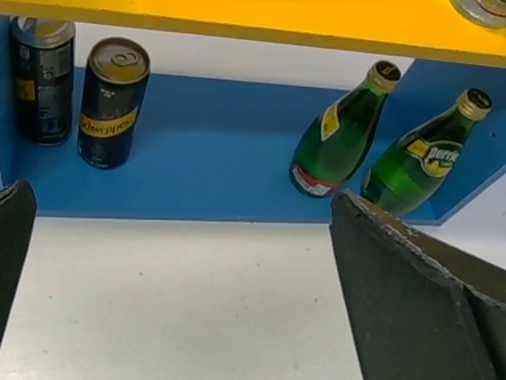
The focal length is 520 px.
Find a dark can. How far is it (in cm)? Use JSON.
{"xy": [119, 62], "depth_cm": 45.7}
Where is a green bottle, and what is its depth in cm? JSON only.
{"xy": [332, 148], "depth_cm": 53.3}
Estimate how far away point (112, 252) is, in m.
0.520
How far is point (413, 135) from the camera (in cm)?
53.3
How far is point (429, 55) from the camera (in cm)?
38.3
